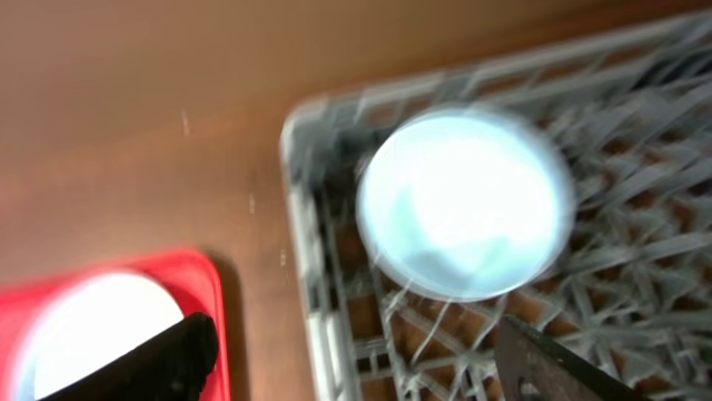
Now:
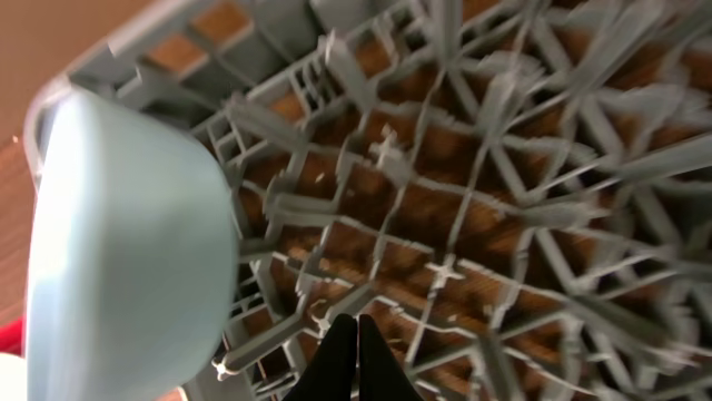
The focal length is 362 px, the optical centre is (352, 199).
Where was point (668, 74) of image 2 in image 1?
[660, 206]
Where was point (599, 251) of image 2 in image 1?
[611, 298]
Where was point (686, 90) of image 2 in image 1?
[670, 218]
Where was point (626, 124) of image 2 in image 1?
[635, 228]
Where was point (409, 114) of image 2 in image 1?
hidden
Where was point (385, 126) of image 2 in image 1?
hidden
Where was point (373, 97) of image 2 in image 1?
hidden
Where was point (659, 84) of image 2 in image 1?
[655, 210]
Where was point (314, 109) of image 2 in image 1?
hidden
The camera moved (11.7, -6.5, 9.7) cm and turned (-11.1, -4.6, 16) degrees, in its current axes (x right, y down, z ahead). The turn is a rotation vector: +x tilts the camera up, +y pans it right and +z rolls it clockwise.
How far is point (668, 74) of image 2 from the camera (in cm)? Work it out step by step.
Match in image 1: (660, 206)
Lens distortion: small
With the camera's turn undone = (660, 206) rotated by (11.1, 4.6, -16) degrees = (706, 33)
Disparity in y = 33 − 74 = -41 px
Pixels from centre = 33 − 199 = -166 px
Depth = (focal length × move down − pixels from centre × move ahead) ÷ disparity = (362 × (-6.5) − (-166) × 9.7) ÷ (-41) = (-2353 − (-1610.2)) ÷ (-41) = -742.8 ÷ (-41) = 18.1 cm
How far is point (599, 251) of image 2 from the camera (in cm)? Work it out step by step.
Match in image 1: (611, 298)
Lens distortion: small
With the camera's turn undone = (611, 298) rotated by (11.1, 4.6, -16) degrees = (662, 148)
Disparity in y = 148 − 251 = -103 px
Pixels from centre = 148 − 199 = -51 px
Depth = (focal length × move down − pixels from centre × move ahead) ÷ disparity = (362 × (-6.5) − (-51) × 9.7) ÷ (-103) = (-2353 − (-494.7)) ÷ (-103) = -1858.3 ÷ (-103) = 18.0 cm
